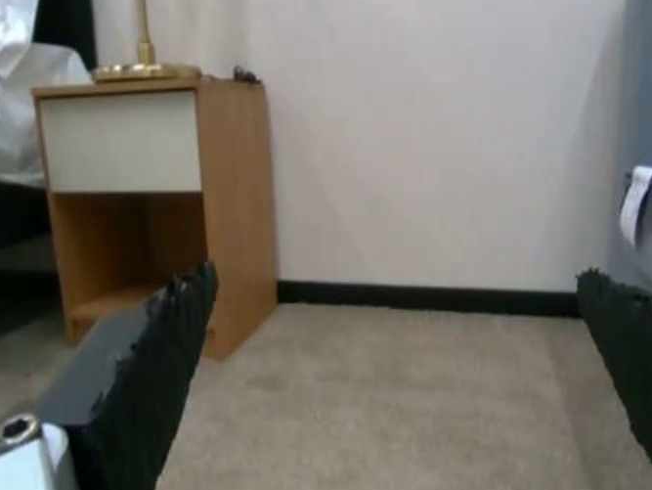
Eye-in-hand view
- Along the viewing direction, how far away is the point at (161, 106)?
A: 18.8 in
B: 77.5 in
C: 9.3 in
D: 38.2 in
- D: 38.2 in
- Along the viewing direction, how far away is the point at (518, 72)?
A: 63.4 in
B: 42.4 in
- B: 42.4 in
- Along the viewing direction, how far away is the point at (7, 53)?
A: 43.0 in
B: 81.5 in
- A: 43.0 in
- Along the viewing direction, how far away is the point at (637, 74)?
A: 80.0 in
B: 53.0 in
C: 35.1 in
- C: 35.1 in
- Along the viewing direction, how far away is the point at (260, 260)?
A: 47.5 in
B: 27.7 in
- A: 47.5 in
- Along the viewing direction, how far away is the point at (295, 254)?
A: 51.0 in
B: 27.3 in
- A: 51.0 in
